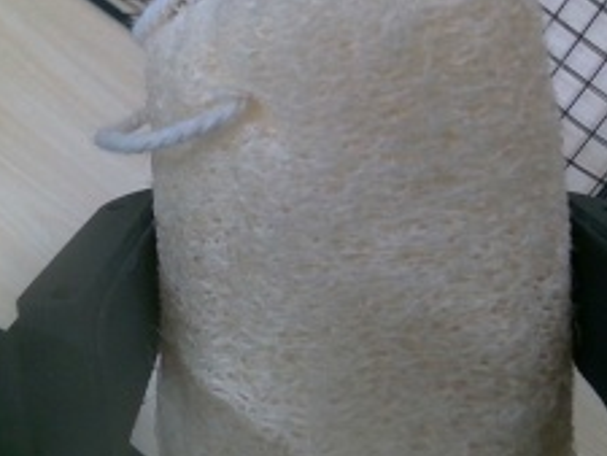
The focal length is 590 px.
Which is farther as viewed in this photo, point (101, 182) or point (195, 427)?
point (101, 182)

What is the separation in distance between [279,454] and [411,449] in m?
0.017

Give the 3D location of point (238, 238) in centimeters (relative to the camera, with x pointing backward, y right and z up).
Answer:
(-7.4, -0.8, -0.1)

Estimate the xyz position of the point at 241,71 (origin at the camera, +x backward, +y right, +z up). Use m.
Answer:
(-0.070, -0.008, 0.019)

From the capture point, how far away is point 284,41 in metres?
0.068

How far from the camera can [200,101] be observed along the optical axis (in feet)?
0.237

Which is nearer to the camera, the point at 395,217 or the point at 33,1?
the point at 395,217

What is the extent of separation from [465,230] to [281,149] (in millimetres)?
24

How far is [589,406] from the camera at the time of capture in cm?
24.9

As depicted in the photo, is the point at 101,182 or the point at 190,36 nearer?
the point at 190,36

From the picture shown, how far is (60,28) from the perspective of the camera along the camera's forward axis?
11.23 inches

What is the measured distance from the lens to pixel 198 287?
7.8 cm

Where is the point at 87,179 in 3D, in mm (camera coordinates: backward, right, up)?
(-296, -109, 25)

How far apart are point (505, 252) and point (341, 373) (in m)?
0.025

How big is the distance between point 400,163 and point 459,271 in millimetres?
15

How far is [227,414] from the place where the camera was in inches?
3.09

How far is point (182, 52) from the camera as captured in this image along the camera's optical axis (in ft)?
0.239

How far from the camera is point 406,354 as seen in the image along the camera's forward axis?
2.90 inches

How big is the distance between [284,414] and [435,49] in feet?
0.160

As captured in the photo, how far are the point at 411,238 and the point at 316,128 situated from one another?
1.7 centimetres

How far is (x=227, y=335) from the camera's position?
0.077 m
